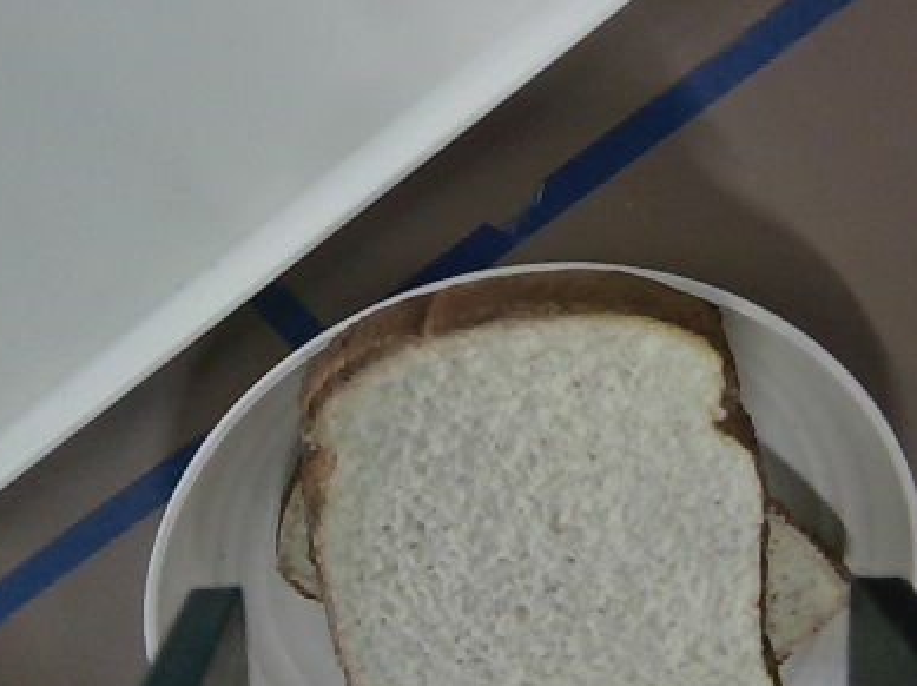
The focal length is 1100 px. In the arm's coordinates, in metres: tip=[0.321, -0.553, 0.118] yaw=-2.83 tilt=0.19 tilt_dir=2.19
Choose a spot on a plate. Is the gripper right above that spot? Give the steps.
Plate: at (828, 444)
Where the gripper would land: (495, 388)
Offset right in the image ≈ 0.089 m
Offset up in the image ≈ -0.035 m
Image right, in the arm's axes = (cos(yaw), sin(yaw)) = (cos(-2.83), sin(-2.83)) = (-0.952, -0.307)
Image up, in the arm's axes = (-sin(yaw), cos(yaw)) = (0.307, -0.952)
Move = offset right × image right + offset up × image up = 0.089 × (-0.952, -0.307) + (-0.035) × (0.307, -0.952) = (-0.095, 0.006) m
Goal = tip + move = (0.321, -0.553) + (-0.095, 0.006) = (0.226, -0.547) m
Distance to move = √((-0.095)² + 0.006²) = 0.095 m
Lined up (within 0.02 m)? 0.095 ≥ 0.02, so no
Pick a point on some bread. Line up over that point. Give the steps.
Bread: at (536, 486)
Where the gripper would land: (495, 388)
Offset right in the image ≈ 0.009 m
Offset up in the image ≈ -0.024 m
Image right, in the arm's axes = (cos(yaw), sin(yaw)) = (cos(-2.83), sin(-2.83)) = (-0.952, -0.307)
Image up, in the arm's axes = (-sin(yaw), cos(yaw)) = (0.307, -0.952)
Move = offset right × image right + offset up × image up = 0.009 × (-0.952, -0.307) + (-0.024) × (0.307, -0.952) = (-0.016, 0.020) m
Goal = tip + move = (0.321, -0.553) + (-0.016, 0.020) = (0.305, -0.533) m
Distance to move = √((-0.016)² + 0.020²) = 0.026 m
Lined up to begin with (within 0.02 m)? 0.026 ≥ 0.02, so no
